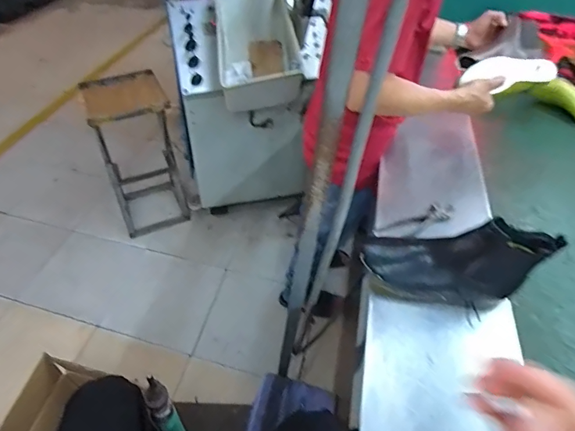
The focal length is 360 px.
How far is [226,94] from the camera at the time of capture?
1.15 metres

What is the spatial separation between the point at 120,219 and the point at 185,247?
0.36 meters

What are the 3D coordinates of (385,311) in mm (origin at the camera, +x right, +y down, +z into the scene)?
(166, 167, 666)

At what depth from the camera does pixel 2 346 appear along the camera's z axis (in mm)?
1270

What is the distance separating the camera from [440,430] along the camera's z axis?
1.779ft

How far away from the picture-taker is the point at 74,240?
1.61 meters

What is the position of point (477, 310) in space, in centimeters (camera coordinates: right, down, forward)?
(32.2, 16.4, 68.0)

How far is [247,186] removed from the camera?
67.92 inches

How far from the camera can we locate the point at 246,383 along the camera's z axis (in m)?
1.34

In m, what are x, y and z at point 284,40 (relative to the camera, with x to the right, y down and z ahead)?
(-0.020, -0.609, 1.269)

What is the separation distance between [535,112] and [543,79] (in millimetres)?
460

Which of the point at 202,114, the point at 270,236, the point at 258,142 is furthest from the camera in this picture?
the point at 270,236

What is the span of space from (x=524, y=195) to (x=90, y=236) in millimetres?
1660

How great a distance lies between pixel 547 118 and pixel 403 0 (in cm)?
113.4

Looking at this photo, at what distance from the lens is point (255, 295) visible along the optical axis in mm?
1601

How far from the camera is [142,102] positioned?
56.85 inches

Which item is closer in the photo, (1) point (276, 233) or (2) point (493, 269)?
(2) point (493, 269)

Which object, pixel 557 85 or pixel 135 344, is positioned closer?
pixel 557 85

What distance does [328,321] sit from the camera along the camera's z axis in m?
1.44

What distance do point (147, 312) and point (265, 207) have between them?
0.75 metres

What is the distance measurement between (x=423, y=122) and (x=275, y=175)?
2.387ft

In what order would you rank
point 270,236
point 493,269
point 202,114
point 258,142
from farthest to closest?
point 270,236
point 258,142
point 202,114
point 493,269

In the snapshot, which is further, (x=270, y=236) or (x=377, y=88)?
(x=270, y=236)
